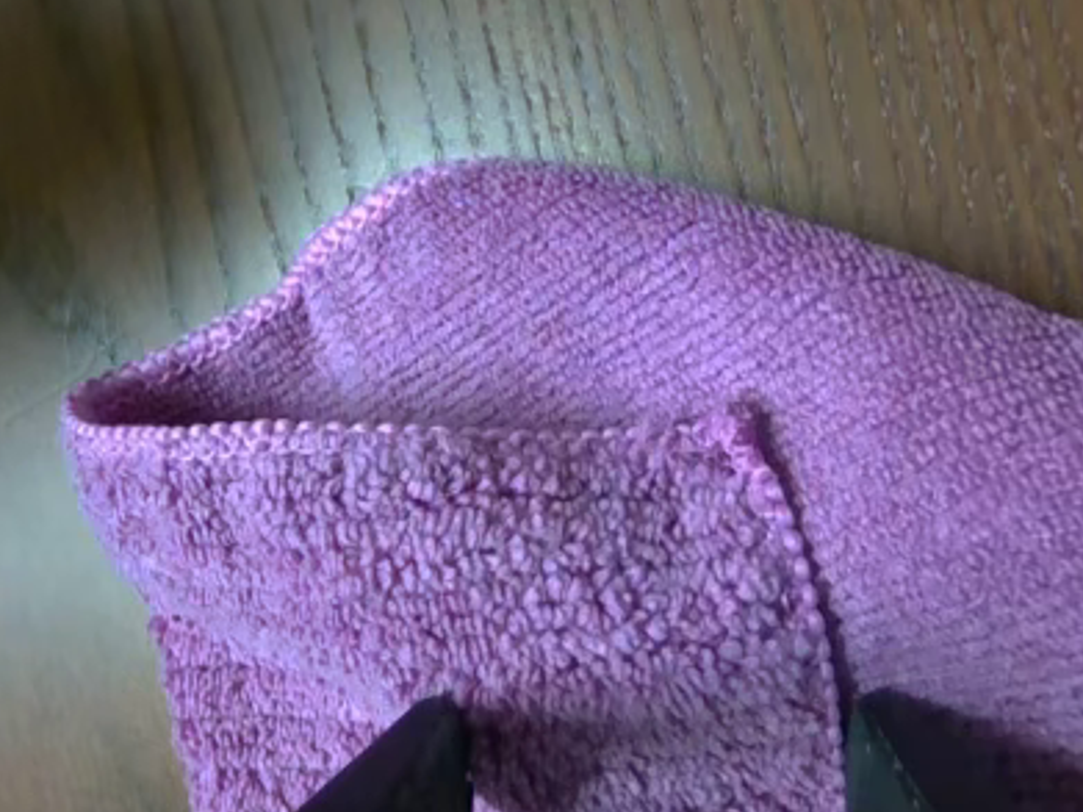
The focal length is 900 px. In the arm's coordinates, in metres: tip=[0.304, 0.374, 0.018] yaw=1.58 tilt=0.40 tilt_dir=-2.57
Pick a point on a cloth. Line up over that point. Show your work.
Cloth: pixel (619, 464)
Spot straight below the gripper: (651, 750)
Error right in the image ≈ -0.004 m
Error up in the image ≈ 0.031 m
Image right, in the arm's axes = (cos(yaw), sin(yaw)) = (cos(1.58), sin(1.58)) = (-0.009, 1.000)
Image up, in the arm's axes = (-sin(yaw), cos(yaw)) = (-1.000, -0.009)
Move = error right × image right + error up × image up = -0.004 × (-0.009, 1.000) + 0.031 × (-1.000, -0.009) = (-0.031, -0.004) m
New position = tip + move = (0.304, 0.374) + (-0.031, -0.004) = (0.273, 0.370) m
Length of the move = √((-0.031)² + (-0.004)²) = 0.031 m
Lined up to begin with (within 0.02 m)? 0.031 ≥ 0.02, so no
